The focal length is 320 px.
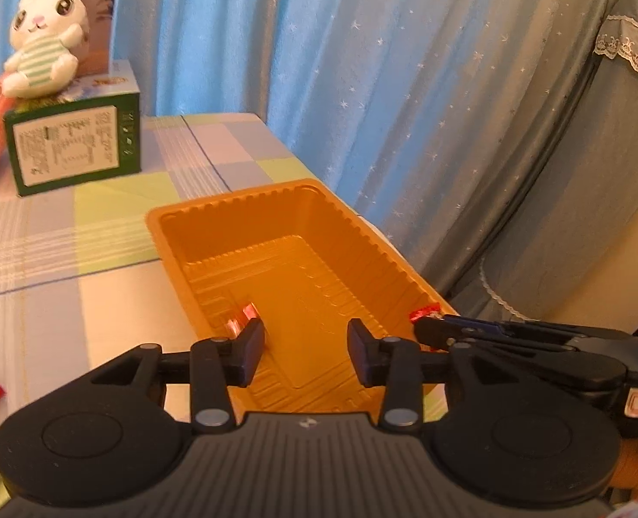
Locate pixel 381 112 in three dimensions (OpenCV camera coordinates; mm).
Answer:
(174, -403, 816)

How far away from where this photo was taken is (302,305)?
33.6 centimetres

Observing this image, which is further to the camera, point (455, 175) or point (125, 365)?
point (455, 175)

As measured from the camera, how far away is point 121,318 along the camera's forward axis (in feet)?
0.85

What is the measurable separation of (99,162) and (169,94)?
0.38m

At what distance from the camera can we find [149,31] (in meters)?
0.45

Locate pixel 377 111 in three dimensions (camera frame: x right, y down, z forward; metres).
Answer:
(0.162, -0.401, 0.809)

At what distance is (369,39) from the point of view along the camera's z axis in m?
0.63

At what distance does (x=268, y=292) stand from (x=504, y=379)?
0.920ft

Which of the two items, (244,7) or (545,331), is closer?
(545,331)

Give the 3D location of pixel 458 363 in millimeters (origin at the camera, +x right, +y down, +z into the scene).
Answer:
(41, 30, 84)

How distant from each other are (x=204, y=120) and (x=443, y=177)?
78.0cm

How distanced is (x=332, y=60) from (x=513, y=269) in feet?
3.02

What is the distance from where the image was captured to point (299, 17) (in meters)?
0.57

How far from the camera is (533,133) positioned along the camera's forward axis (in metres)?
0.91

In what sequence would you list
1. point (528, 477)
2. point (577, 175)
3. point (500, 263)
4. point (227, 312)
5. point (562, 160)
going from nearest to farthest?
point (528, 477) < point (227, 312) < point (577, 175) < point (562, 160) < point (500, 263)

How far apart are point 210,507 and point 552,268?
3.974 feet

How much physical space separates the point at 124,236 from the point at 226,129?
0.35 m

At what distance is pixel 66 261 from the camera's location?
274 mm

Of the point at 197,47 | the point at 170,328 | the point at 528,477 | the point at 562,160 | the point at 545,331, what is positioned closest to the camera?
the point at 528,477

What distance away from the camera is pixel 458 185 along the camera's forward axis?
990 mm

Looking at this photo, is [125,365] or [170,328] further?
[170,328]

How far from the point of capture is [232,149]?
1.729 feet
